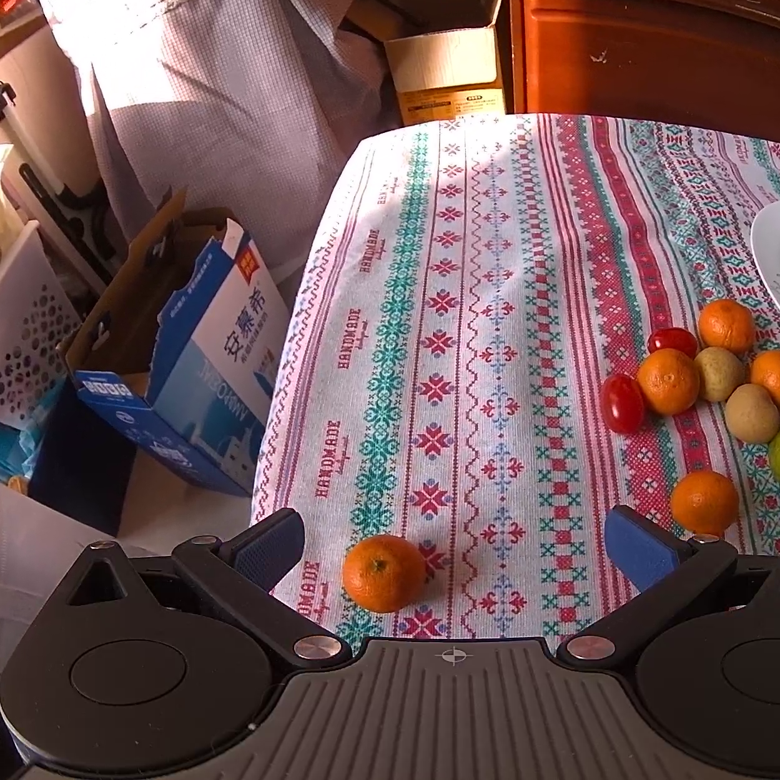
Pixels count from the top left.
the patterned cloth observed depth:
9.8 inches
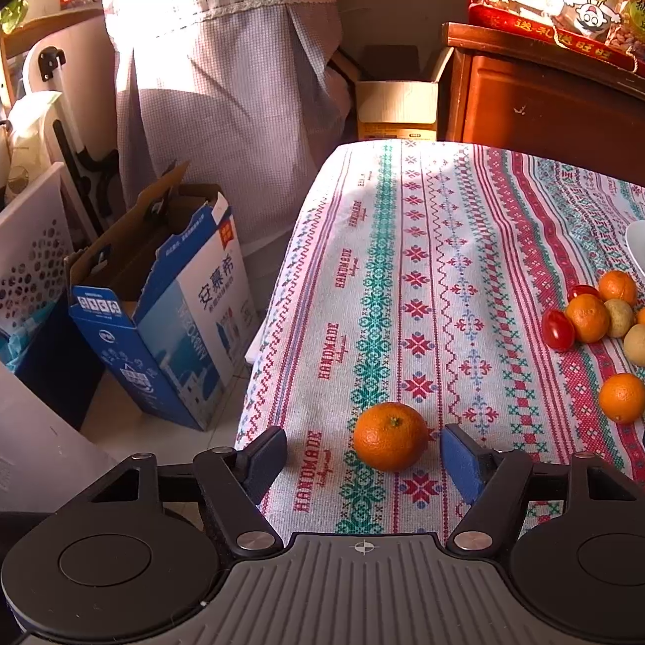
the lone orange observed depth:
5.6 inches
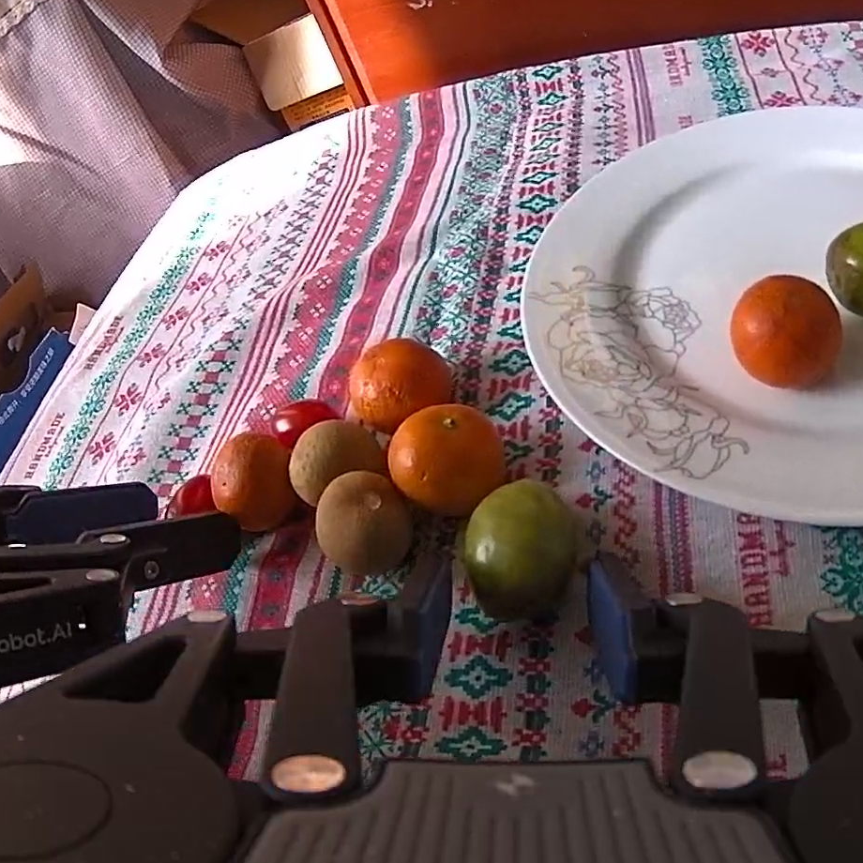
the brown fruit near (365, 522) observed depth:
6.9 inches
